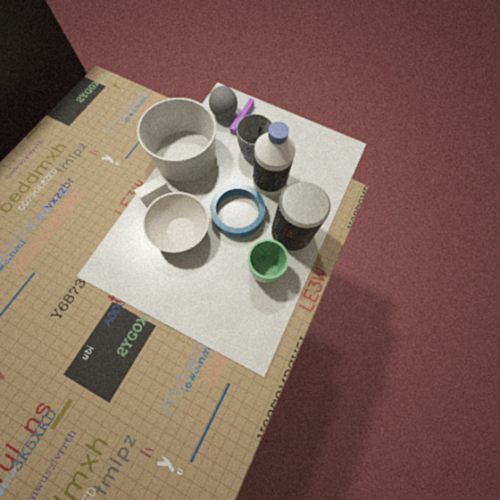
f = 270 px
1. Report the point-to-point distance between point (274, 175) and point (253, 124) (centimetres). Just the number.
14.0
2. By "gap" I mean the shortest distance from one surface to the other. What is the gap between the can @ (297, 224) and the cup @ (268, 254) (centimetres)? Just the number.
1.6
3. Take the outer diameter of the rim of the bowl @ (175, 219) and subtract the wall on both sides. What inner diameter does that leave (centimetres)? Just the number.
10.0
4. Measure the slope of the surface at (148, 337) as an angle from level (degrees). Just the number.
0
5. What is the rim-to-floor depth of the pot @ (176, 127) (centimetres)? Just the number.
7.0
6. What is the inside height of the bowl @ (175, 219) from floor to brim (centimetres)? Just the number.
4.0
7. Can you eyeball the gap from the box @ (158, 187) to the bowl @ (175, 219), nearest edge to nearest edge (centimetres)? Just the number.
2.5
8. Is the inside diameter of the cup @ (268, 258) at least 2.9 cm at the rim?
yes
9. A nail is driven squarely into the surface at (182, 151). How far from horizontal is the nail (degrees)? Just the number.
90
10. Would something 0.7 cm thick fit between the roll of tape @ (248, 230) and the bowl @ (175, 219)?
yes
